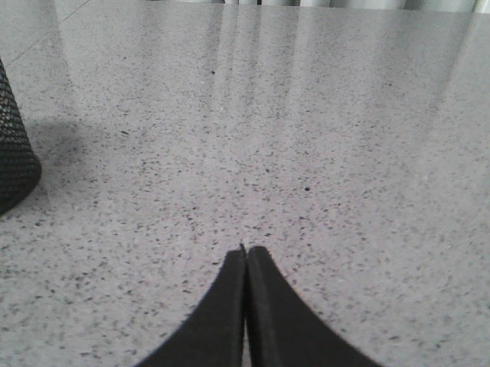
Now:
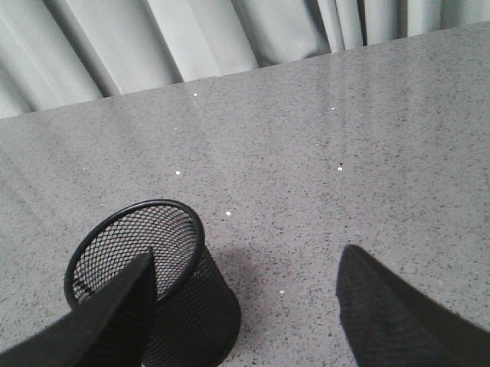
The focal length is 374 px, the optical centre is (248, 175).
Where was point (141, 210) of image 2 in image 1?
out of view
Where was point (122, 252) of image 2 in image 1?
out of view
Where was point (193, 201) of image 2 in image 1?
[18, 79]
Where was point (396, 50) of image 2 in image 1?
[287, 12]
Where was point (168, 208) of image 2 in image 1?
out of view
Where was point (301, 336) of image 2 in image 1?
[117, 200]
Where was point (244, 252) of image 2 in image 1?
[69, 126]
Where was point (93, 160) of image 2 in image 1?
out of view
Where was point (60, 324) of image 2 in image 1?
on the gripper
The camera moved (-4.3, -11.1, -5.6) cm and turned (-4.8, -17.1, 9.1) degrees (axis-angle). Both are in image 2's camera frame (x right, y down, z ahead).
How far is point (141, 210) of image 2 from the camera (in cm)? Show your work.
Same point in image 1: out of view, so can't triangulate
Depth ≈ 26.8 cm
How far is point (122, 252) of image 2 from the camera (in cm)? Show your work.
Same point in image 1: out of view, so can't triangulate
Depth ≈ 27.6 cm
